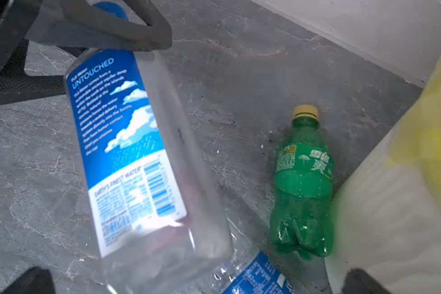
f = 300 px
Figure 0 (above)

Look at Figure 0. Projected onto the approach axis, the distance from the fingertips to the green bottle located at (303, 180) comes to 0.18 metres.
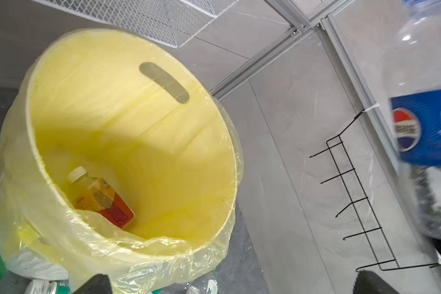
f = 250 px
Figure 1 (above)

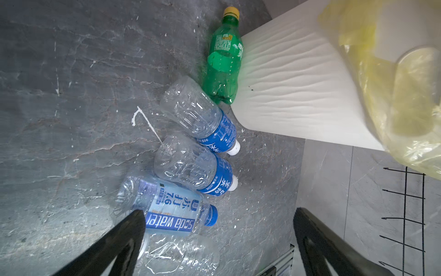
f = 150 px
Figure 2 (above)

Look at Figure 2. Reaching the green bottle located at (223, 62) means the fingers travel 0.01 metres to the right, 0.07 metres up and 0.21 metres forward.
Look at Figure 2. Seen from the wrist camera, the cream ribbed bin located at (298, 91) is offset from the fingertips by 0.12 metres to the right.
